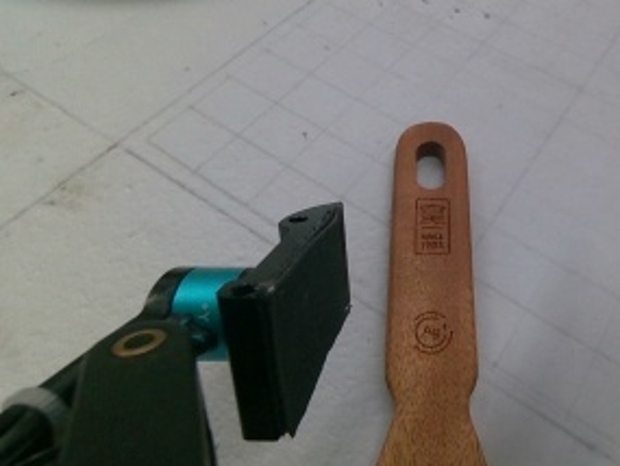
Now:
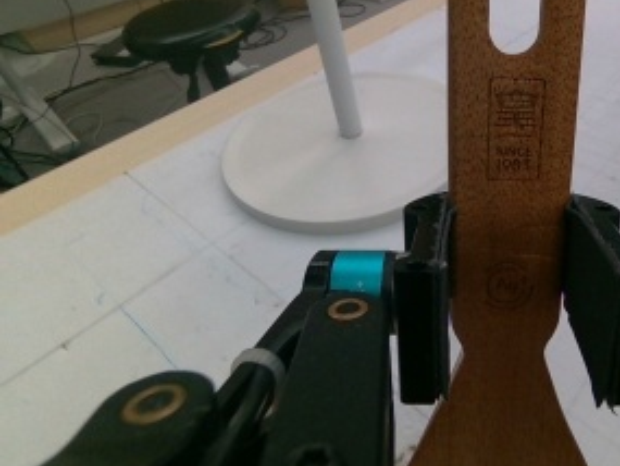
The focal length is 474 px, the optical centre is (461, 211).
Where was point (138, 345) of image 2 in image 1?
out of view
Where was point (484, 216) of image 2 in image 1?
moved
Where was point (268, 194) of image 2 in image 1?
out of view
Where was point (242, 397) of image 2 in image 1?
on the gripper
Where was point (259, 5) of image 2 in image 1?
out of view
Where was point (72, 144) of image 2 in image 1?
out of view
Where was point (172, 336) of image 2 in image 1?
out of view
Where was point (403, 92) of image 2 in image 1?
out of view
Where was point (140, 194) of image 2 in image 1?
out of view
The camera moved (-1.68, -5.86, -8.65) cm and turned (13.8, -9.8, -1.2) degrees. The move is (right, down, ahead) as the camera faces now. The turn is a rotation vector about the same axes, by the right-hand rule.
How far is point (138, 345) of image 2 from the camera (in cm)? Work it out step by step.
Match in image 1: out of view, so can't triangulate
Depth by eye ~ 27.2 cm
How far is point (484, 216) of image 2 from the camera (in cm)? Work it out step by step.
Match in image 1: it moved, so can't triangulate
Depth by eye ~ 9.8 cm
